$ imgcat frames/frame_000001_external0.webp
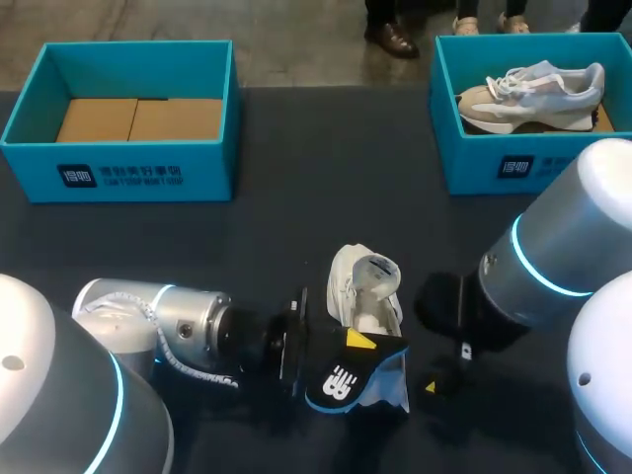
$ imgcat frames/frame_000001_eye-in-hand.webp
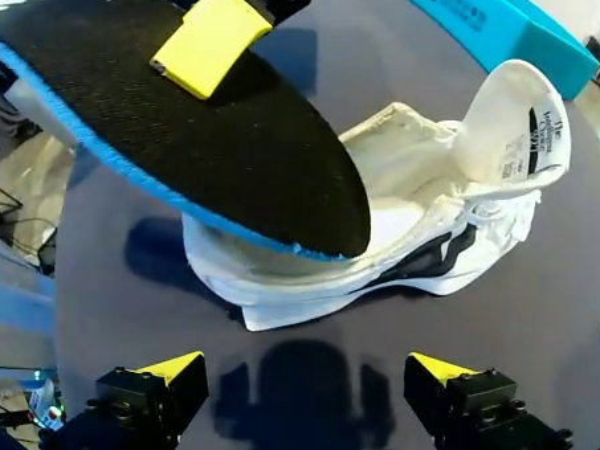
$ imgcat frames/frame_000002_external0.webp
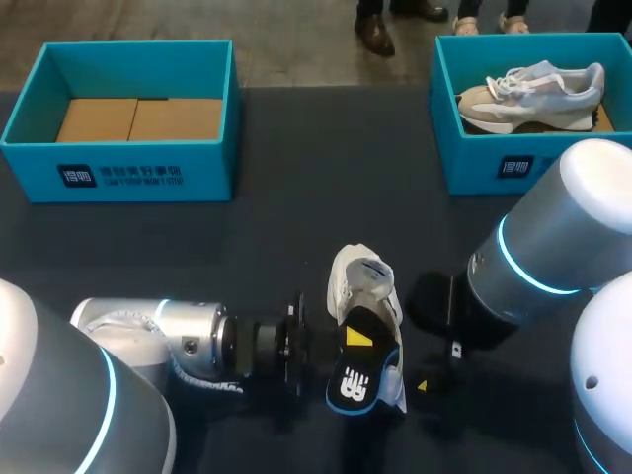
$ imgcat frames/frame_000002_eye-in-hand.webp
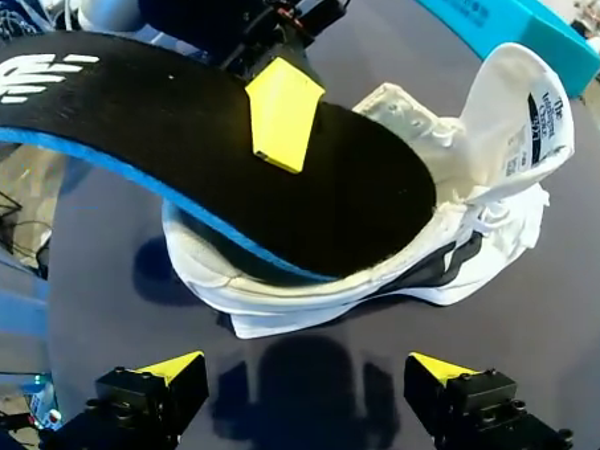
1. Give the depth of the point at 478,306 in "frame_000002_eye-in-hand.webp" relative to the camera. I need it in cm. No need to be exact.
19 centimetres.
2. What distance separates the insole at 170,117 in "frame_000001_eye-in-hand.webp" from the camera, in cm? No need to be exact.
6 centimetres.
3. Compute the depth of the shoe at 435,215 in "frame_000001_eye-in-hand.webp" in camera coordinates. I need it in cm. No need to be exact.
11 centimetres.
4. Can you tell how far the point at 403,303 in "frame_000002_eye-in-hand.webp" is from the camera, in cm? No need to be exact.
19 centimetres.
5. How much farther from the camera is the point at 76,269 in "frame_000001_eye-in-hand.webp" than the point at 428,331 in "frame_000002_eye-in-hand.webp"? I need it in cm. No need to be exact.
3 centimetres.
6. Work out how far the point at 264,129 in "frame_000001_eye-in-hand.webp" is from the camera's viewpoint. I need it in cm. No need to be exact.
9 centimetres.
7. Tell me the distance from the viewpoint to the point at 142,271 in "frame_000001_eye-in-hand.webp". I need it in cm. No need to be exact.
22 centimetres.
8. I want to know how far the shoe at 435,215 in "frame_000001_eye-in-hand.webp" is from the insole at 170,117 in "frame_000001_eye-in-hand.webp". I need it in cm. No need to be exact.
11 centimetres.
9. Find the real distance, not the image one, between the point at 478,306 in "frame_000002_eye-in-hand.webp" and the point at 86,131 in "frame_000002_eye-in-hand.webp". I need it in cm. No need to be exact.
26 centimetres.
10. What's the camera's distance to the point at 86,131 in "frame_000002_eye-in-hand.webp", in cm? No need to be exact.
6 centimetres.
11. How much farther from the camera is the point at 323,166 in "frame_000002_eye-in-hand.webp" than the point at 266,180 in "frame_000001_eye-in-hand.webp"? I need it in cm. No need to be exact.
2 centimetres.
